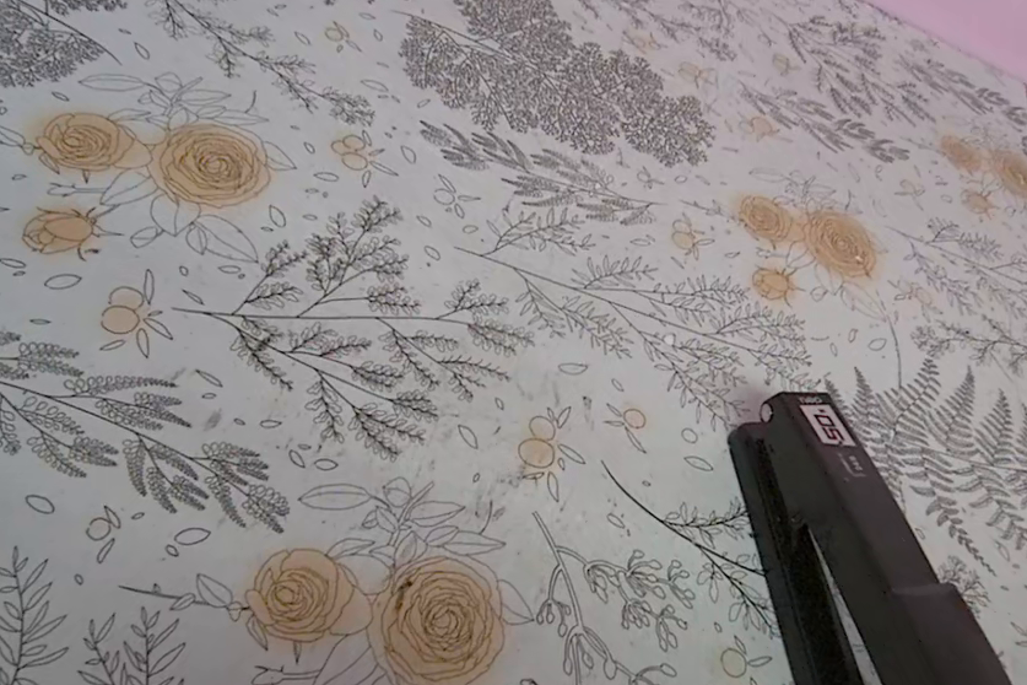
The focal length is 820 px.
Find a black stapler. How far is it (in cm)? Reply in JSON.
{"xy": [827, 522], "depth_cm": 27.5}
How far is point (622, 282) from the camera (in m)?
0.347
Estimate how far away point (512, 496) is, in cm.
27.9
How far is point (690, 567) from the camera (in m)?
0.288
